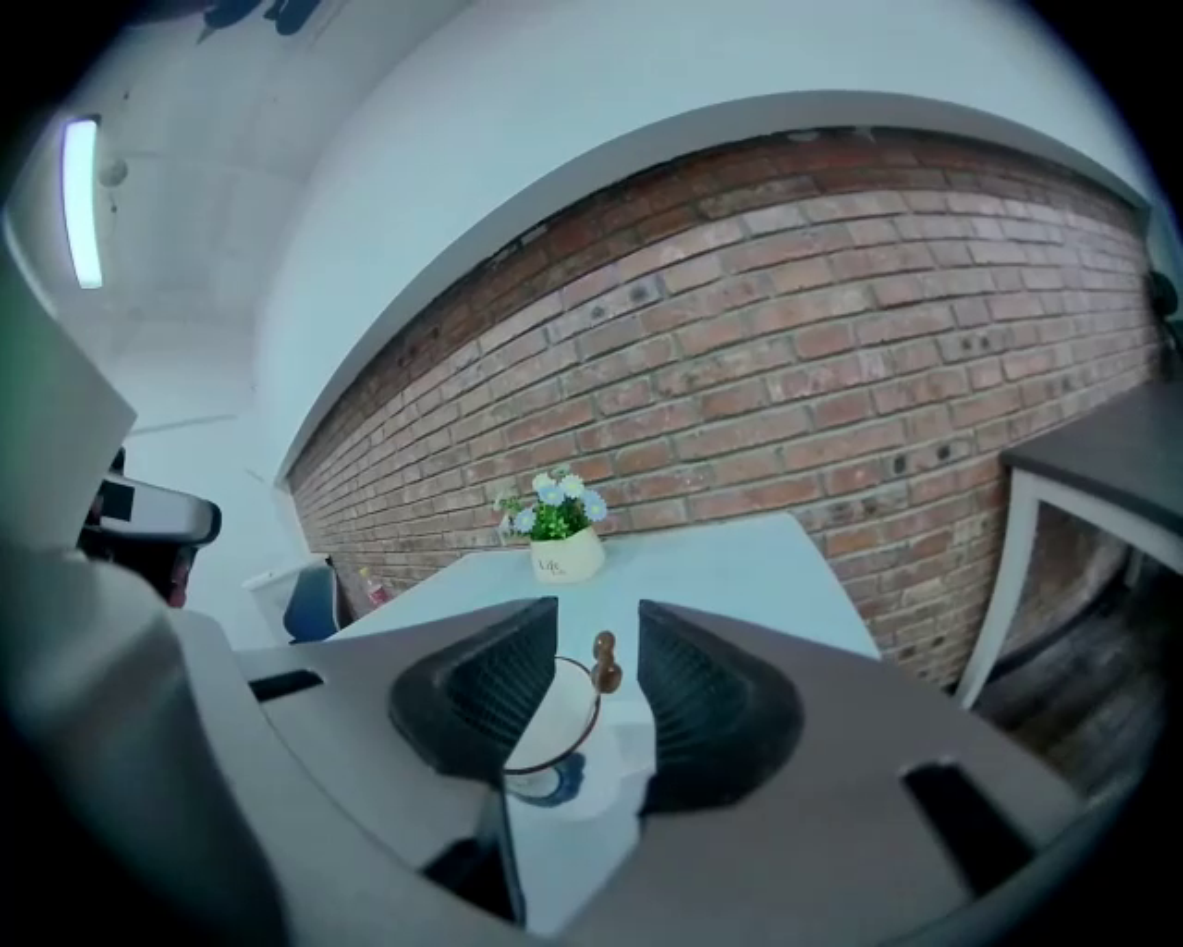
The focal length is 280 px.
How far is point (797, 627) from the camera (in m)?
0.208
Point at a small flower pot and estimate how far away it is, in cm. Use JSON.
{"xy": [577, 557], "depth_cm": 42.1}
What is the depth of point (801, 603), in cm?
23.3
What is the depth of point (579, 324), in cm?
50.5
